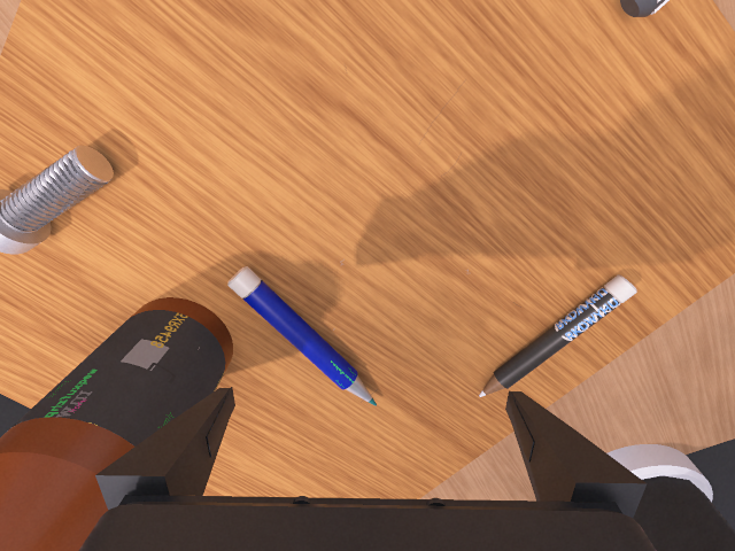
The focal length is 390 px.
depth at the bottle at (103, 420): 15.4 cm
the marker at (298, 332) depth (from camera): 22.9 cm
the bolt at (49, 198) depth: 18.6 cm
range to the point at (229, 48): 18.0 cm
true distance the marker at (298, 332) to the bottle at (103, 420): 10.1 cm
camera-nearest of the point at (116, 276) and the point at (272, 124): the point at (272, 124)
